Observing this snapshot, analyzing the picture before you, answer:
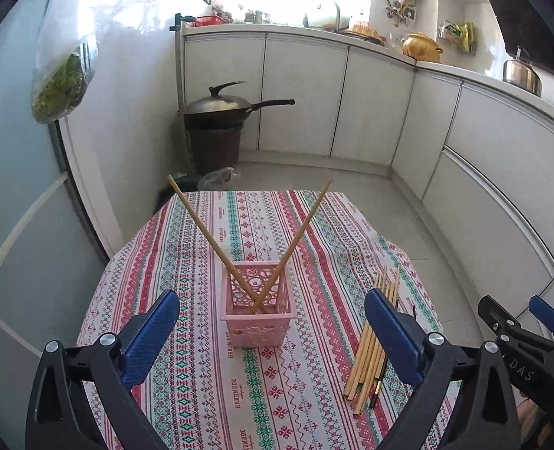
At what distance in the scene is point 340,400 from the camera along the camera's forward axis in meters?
0.224

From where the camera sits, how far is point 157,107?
73.4 centimetres

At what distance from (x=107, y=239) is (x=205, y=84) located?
0.935 m

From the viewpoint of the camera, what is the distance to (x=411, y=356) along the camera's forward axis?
2.46 inches

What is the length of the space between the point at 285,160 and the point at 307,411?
1.220 m

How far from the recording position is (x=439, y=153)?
82.0 cm

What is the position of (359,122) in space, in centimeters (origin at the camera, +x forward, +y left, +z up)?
(111.2, -45.2, 56.1)

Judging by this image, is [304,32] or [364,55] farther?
[364,55]

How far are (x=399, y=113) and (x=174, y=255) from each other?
130.5 cm

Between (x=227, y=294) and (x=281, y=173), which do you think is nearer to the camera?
(x=227, y=294)

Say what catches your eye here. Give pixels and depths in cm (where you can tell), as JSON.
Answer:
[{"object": "wok", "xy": [218, 110], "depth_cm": 77.8}, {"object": "pink lattice holder", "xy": [258, 312]}, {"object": "patterned tablecloth", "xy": [207, 387], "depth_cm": 22.8}]

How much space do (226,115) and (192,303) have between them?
2.413 ft

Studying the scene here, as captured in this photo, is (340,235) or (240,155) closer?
(340,235)

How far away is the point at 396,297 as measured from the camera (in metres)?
0.359

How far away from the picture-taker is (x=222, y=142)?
0.912 meters

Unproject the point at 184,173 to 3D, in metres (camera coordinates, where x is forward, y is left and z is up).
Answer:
(1.158, 0.503, 0.283)

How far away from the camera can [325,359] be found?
0.273 m

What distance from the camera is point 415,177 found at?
1034 mm
